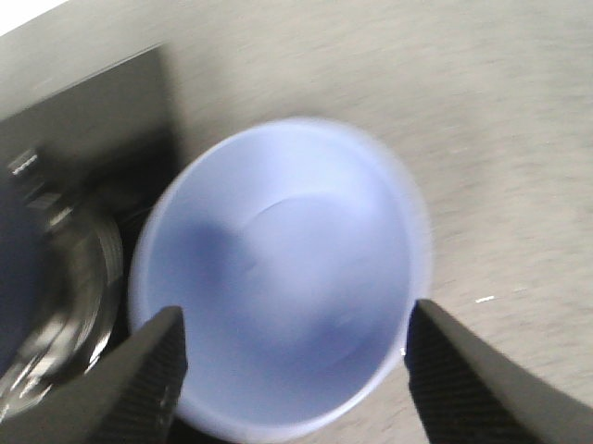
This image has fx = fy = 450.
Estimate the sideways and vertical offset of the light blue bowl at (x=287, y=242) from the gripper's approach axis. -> left 0.6 cm, down 5.0 cm
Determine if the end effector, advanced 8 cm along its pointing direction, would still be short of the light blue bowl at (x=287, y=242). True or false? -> true
